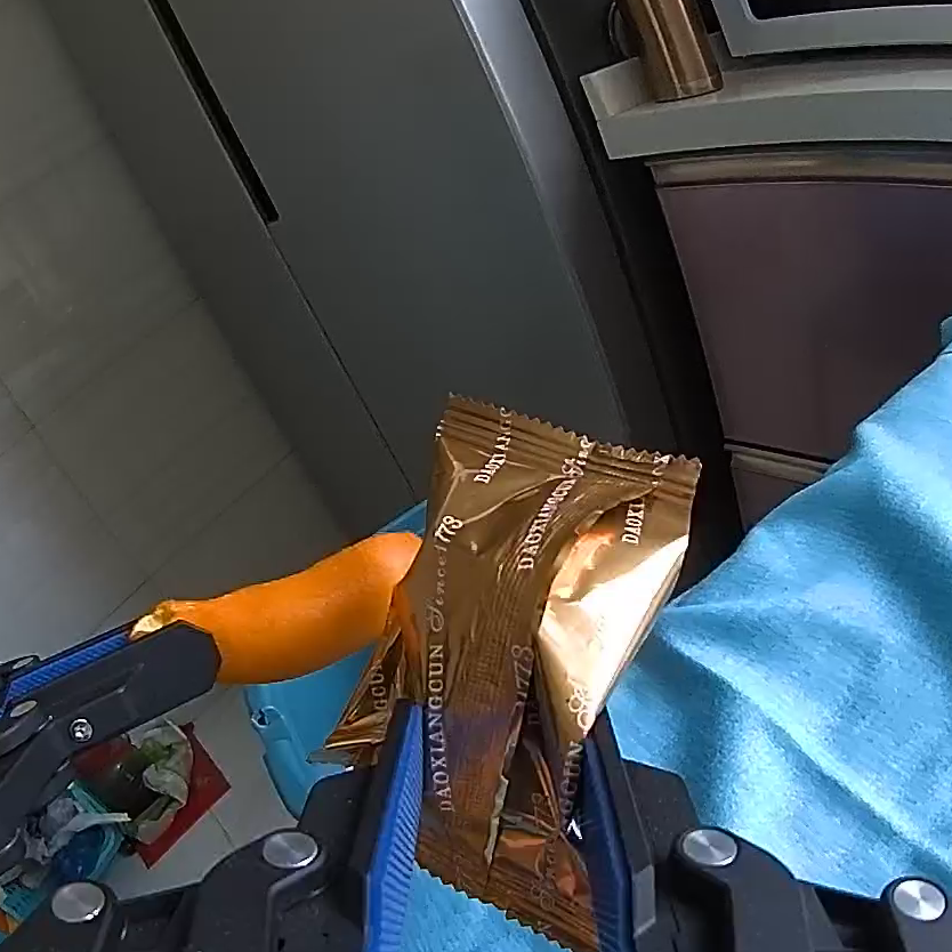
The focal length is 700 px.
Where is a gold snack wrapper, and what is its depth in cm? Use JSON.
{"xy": [541, 578], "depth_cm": 11.9}
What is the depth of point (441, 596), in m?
0.126
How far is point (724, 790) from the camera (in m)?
0.160
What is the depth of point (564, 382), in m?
0.707
